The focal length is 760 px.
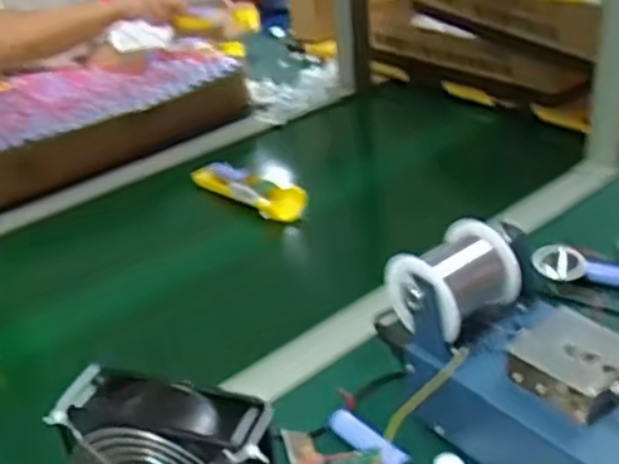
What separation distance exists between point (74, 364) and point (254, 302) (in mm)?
216

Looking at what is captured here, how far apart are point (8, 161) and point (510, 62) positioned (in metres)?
0.644

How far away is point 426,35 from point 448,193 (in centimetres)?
23.6

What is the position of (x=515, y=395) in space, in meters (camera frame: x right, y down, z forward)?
(0.134, 0.107, 0.484)

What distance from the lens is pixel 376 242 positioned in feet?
3.982

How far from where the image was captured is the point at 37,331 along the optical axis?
88.0 centimetres

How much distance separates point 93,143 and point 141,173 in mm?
68

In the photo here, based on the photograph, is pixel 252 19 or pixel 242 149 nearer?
pixel 242 149

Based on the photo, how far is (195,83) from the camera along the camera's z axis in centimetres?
103.6

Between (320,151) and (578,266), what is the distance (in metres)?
0.670

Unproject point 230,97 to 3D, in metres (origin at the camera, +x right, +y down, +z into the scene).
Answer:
(-0.112, -0.192, 1.087)

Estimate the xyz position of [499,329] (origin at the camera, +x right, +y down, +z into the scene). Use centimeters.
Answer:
(13.7, 7.0, 53.9)

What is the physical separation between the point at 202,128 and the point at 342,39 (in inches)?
10.17

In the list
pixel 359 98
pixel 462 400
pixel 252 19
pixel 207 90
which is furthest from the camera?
pixel 252 19

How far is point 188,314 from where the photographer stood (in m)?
0.877

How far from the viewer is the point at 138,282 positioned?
88.9 centimetres

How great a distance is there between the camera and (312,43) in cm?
131.2

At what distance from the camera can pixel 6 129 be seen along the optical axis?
3.082ft

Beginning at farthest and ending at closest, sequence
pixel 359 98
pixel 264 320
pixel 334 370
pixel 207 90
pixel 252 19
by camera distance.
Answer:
pixel 252 19, pixel 359 98, pixel 207 90, pixel 264 320, pixel 334 370

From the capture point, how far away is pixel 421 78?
1133mm

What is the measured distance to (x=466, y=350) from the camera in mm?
512

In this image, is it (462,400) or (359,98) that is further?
(359,98)

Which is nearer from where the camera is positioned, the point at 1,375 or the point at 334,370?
the point at 334,370
